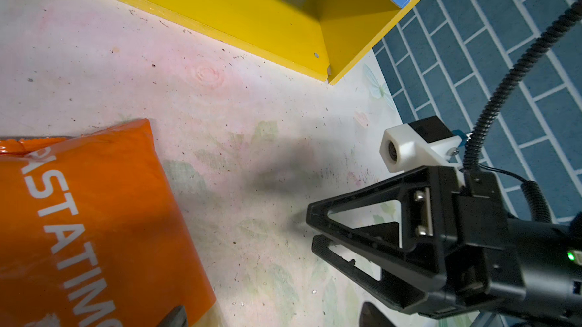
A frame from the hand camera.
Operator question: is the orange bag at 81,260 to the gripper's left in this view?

yes

